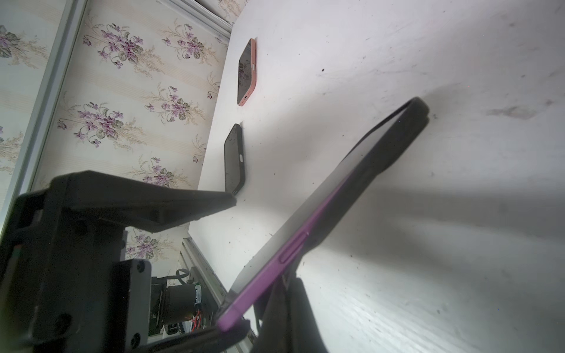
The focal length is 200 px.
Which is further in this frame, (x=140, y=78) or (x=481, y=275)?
(x=140, y=78)

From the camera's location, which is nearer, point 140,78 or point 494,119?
point 494,119

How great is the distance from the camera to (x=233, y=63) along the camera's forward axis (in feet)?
1.996

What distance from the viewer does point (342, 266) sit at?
0.171 metres

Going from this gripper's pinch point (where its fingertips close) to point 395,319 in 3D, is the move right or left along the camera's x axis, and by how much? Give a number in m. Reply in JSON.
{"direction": "right", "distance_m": 0.073}

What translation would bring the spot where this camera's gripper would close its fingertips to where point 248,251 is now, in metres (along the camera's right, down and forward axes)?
(-0.056, 0.060, 0.211)

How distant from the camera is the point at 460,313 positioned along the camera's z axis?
0.354ft

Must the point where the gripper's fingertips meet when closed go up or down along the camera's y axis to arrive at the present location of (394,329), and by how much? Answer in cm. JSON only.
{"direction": "down", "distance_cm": 4.4}

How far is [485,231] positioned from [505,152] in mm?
41

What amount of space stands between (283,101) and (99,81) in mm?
608

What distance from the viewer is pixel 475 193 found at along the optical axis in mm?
113

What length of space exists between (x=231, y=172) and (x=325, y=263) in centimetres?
27.8

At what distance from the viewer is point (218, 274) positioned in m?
0.383

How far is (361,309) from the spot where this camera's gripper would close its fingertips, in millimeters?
92

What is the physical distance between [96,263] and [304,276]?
0.165 meters

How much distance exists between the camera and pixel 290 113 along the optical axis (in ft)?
0.945

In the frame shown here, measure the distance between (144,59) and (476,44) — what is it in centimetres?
80.2

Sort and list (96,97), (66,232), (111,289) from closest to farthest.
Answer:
(66,232) < (111,289) < (96,97)

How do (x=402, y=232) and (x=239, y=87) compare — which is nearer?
(x=402, y=232)

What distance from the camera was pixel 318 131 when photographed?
0.752 ft

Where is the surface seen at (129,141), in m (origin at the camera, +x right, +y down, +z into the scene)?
(-0.478, -0.098, 0.610)

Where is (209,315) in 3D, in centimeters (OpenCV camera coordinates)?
(-13.5, 23.6, 35.6)

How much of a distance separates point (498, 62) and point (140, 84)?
0.797 m

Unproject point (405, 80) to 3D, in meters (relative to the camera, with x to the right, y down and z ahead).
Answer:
(0.097, -0.071, 0.159)

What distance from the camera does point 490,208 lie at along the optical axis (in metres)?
0.106

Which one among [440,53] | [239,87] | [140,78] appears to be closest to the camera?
[440,53]

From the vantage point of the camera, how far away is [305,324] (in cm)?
6.6
